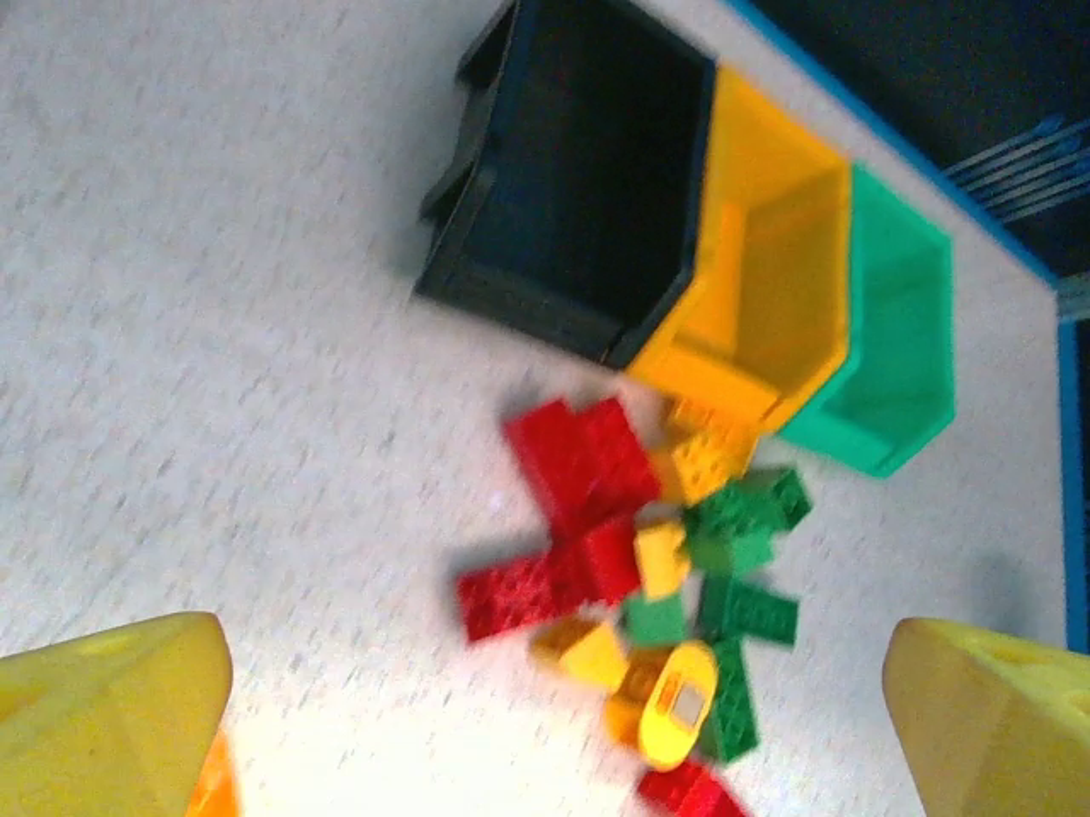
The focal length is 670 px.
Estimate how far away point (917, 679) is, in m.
0.085
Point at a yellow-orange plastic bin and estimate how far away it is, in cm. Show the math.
Pixel: (751, 341)
Opposite edges: (722, 410), (807, 132)
Apparent span = sqrt((807 - 722)^2 + (410 - 132)^2) = 291 px
Real span: about 17.9 cm
Distance = focal length * real span / apparent span = 670 * 17.9 / 291 = 41.2 cm
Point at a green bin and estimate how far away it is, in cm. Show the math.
Pixel: (879, 409)
Opposite edges: (855, 467), (924, 218)
Apparent span = sqrt((924 - 855)^2 + (467 - 218)^2) = 258 px
Real span: about 18.2 cm
Distance = focal length * real span / apparent span = 670 * 18.2 / 258 = 47.3 cm
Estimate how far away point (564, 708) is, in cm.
34.2
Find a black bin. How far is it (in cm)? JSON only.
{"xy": [562, 211], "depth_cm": 38.7}
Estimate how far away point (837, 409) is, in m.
0.500
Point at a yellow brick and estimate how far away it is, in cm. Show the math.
Pixel: (576, 647)
Opposite edges: (538, 633), (627, 663)
Apparent span = sqrt((627 - 538)^2 + (663 - 633)^2) = 94 px
Real span: about 4.7 cm
Distance = focal length * real span / apparent span = 670 * 4.7 / 94 = 33.5 cm
